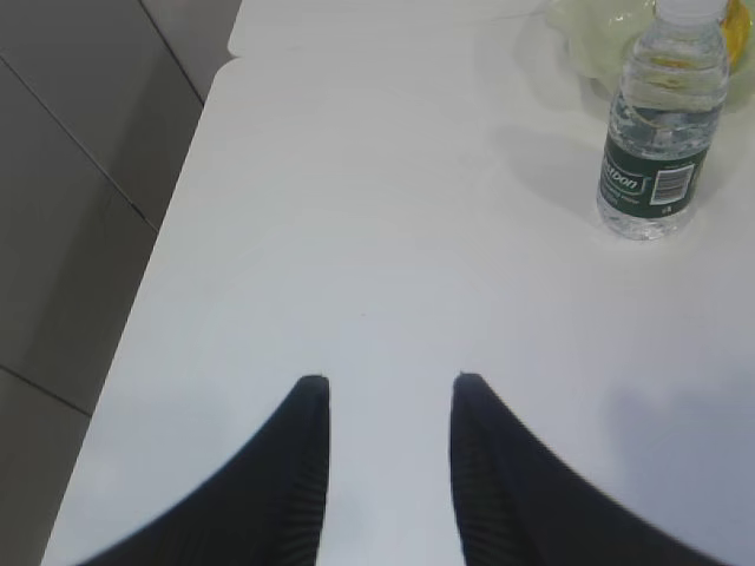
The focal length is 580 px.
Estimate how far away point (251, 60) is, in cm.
63.2
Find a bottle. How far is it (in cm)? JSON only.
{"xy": [661, 131], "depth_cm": 32.8}
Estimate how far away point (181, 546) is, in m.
0.064
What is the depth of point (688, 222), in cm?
40.6
